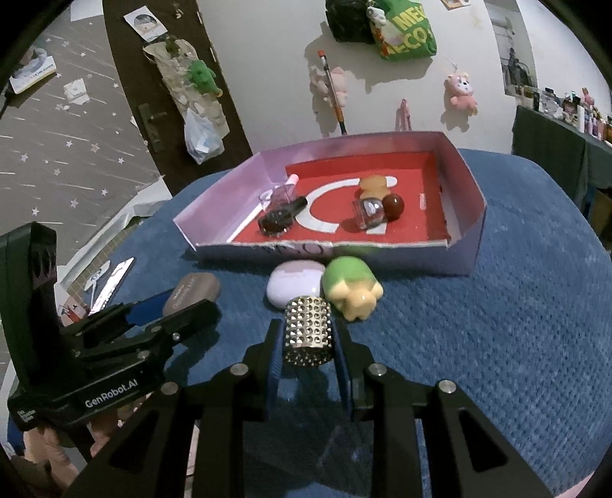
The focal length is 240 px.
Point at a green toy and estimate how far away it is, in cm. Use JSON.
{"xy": [351, 287], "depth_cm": 15.9}
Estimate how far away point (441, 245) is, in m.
0.146
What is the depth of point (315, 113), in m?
1.237
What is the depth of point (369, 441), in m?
0.105
